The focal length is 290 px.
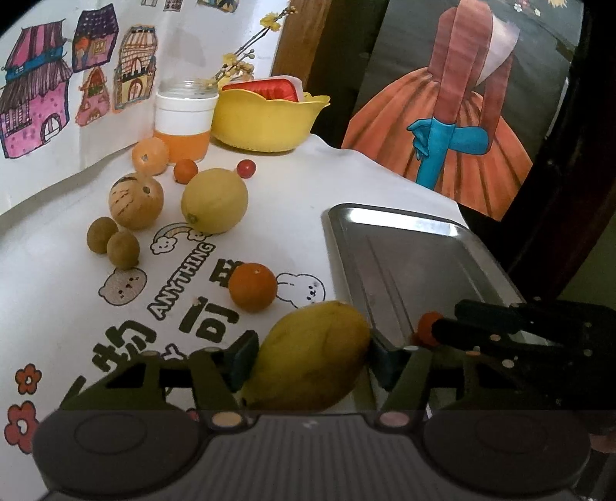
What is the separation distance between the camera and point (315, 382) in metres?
0.112

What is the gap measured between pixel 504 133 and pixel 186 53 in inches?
32.75

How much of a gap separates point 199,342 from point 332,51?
0.729 metres

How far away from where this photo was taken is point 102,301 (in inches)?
6.09

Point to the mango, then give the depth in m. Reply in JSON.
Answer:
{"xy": [308, 354], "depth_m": 0.114}

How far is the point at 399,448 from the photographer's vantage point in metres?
0.048

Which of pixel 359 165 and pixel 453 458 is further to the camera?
pixel 359 165

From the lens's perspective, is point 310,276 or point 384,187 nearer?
point 310,276

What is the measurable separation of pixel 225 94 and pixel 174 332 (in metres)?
0.315

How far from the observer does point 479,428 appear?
4.9 cm

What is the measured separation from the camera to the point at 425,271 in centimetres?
27.7

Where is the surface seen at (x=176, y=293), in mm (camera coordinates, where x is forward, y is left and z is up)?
(182, 92, -18)

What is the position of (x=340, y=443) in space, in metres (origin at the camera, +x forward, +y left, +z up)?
(0.050, -0.006, -0.036)

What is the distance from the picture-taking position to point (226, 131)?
1.216 feet

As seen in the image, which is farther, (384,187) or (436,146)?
(436,146)

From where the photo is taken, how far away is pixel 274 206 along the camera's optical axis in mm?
305

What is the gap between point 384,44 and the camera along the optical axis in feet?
1.823

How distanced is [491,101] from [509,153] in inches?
6.95
